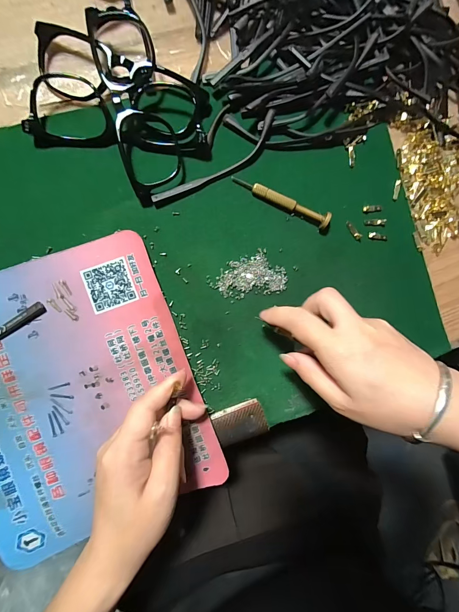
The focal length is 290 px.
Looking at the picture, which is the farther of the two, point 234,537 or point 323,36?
point 234,537

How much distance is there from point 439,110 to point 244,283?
251mm

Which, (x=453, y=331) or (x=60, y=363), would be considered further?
(x=453, y=331)

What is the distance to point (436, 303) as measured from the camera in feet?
0.95

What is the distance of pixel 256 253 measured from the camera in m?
0.27

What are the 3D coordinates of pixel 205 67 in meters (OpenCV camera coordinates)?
(-0.021, -0.211, 0.259)

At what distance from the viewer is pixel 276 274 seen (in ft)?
0.88

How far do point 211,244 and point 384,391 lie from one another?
0.17 m

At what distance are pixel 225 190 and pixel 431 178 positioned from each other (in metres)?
0.20

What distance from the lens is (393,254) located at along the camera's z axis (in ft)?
0.94

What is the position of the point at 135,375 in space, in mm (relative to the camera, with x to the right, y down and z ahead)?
(-82, 60, 254)

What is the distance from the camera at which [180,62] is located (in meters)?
0.26

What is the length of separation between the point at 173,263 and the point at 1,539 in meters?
0.26

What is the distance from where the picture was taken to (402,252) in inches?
11.26

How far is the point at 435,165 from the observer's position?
28.1 cm

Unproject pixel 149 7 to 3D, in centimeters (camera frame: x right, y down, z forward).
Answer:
(-6.9, -25.8, 25.3)

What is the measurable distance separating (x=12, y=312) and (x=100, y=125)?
6.66 inches

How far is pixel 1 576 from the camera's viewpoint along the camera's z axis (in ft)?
1.98

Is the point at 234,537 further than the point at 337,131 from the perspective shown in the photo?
Yes

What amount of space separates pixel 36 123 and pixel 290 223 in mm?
223

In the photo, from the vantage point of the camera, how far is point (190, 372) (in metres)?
0.25
